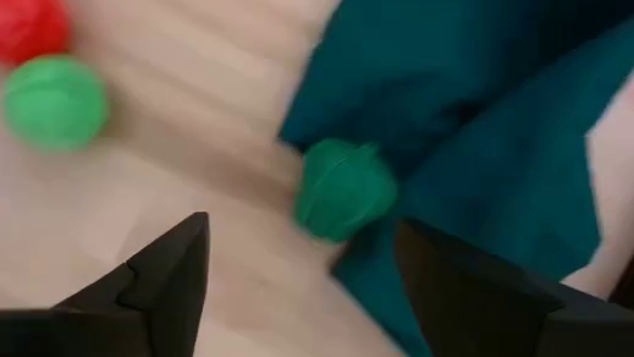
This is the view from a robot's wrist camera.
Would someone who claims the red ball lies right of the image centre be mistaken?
Yes.
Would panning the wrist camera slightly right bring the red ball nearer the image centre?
No.
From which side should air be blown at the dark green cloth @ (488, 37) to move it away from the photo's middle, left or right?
Left.
